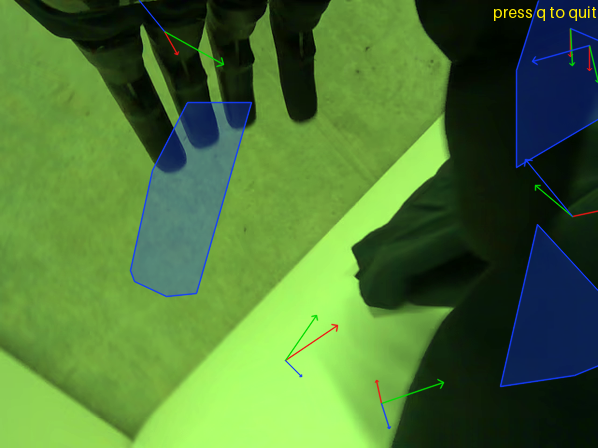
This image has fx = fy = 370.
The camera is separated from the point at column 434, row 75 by 619 mm.
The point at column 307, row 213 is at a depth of 596 mm.
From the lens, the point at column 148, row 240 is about 545 mm away.
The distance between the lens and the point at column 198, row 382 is 524 mm.
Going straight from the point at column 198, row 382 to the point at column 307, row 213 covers 301 mm.
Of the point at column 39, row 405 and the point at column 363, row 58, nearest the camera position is the point at column 39, row 405.
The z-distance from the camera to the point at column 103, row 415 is 554 mm.
